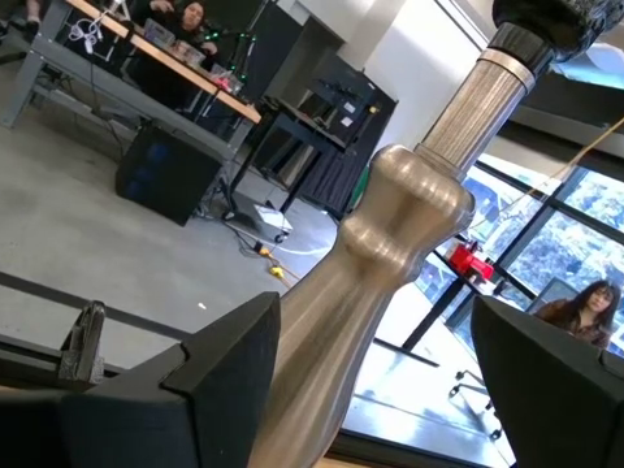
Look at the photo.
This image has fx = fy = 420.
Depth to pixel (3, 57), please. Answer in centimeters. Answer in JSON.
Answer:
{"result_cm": 327.2}
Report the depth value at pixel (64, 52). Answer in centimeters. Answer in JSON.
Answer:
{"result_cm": 233.3}
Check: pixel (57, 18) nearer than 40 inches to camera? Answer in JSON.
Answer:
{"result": false}
